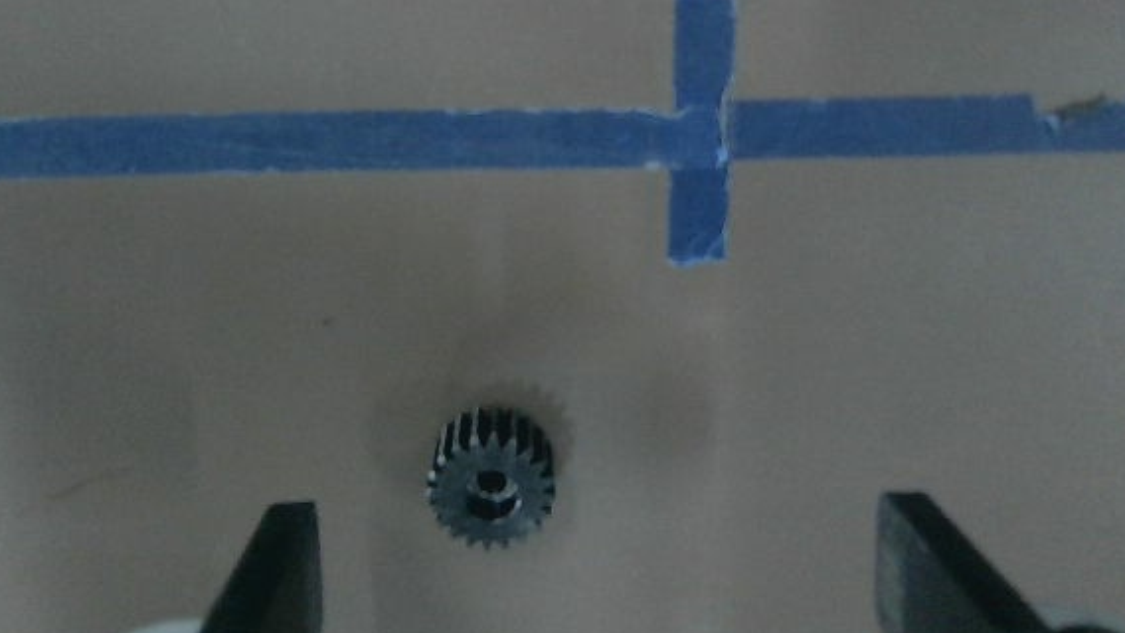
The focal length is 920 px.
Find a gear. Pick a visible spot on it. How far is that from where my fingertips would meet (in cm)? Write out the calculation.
Where the fingertips would meet: at (590, 518), depth: about 16.0 cm
Gear: at (489, 481), depth: about 15.9 cm
Forward = object depth - fingertip depth = 15.9 - 16.0 = -0.1 cm
Right of the fingertips: about -1.8 cm
Down from the fingertips: about -0.7 cm
Distance = sqrt(forward^2 + right^2 + down^2) = sqrt((-0.1)^2 + (-1.8)^2 + (-0.7)^2) = 1.9 cm
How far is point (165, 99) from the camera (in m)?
0.15
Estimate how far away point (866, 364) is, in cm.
16.1
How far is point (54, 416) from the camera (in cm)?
16.2
